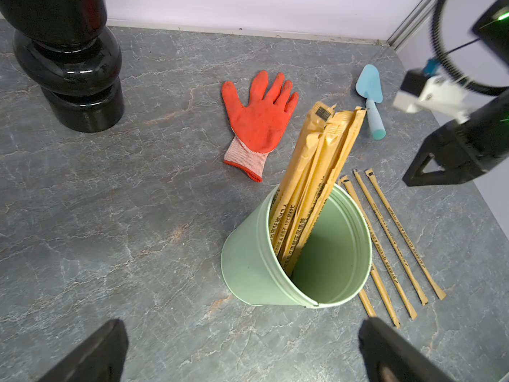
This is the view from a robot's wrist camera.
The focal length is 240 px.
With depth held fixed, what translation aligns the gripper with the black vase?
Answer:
left 166mm / up 102mm
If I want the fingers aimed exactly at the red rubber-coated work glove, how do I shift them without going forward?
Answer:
right 35mm / up 3mm
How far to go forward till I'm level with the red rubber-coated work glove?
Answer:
369mm
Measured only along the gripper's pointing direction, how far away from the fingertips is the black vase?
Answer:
206mm
